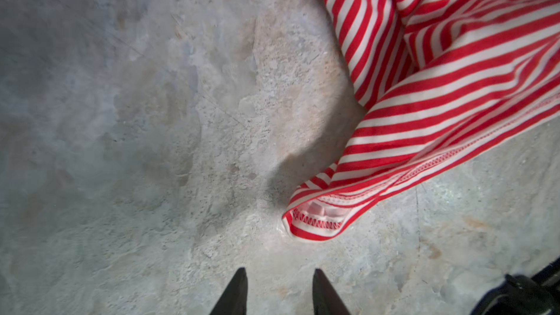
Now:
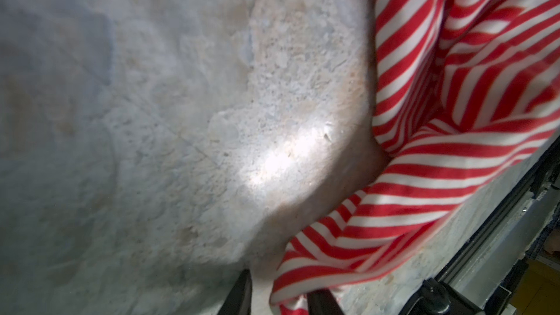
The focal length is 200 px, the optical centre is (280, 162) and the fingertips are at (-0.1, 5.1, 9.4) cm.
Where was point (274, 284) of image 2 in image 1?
[285, 204]
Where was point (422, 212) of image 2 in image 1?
[392, 147]
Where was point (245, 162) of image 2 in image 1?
[261, 125]
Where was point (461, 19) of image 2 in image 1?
[404, 0]
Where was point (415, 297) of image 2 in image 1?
[495, 294]
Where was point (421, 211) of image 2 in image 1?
[391, 146]
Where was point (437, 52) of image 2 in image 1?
[402, 27]
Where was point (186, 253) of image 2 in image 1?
[233, 179]
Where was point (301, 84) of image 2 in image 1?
[288, 75]
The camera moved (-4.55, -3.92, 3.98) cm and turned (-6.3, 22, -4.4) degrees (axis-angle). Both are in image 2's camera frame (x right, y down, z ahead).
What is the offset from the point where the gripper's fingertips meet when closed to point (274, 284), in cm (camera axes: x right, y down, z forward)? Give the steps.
Same point in image 1: (285, 204)
Lens distortion: small
Without the rotation = (285, 204) rotated by (6.3, -22, 4.4) degrees = (203, 181)
Parallax in y = 181 - 284 = -103 px
Pixels from centre = 181 - 162 = 19 px
Depth = (focal length × move down - pixels from centre × move ahead) / parallax = (200 × (-3.92) - 19 × 3.98) / (-103) = (-784 - 75.62) / (-103) = -859.62 / (-103) = 8.3 cm
Right of the camera ≈ -0.2 cm
Down from the camera ≈ 4.8 cm
Offset = (right, down, depth) - fingertips = (-0.2, 4.8, 8.3) - (-0.1, 5.1, 9.4) = (-0.1, -0.3, -1.1) cm
Would closing now pinch that exact spot? yes
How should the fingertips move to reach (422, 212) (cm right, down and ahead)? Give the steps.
Same point in image 1: (392, 147)
Lens distortion: small
Without the rotation = (392, 147) rotated by (6.3, -22, 4.4) degrees = (308, 133)
Parallax in x = 308 - 422 = -114 px
Pixels from centre = 308 - 280 = 28 px
Depth = (focal length × move right - pixels from centre × move ahead) / parallax = (200 × (-4.55) - 28 × 3.98) / (-114) = (-910 - 111.44) / (-114) = -1021.44 / (-114) = 9.0 cm
Right of the camera = (x - centre x) × depth / focal length = (422 - 280) × 9.0 / 200 = 6.4 cm
Down from the camera = (y - centre y) × depth / focal length = (212 - 162) × 9.0 / 200 = 2.2 cm
Offset = (right, down, depth) - fingertips = (6.4, 2.2, 9.0) - (-0.1, 5.1, 9.4) = (6.5, -2.9, -0.4) cm
Would closing now pinch that exact spot? no
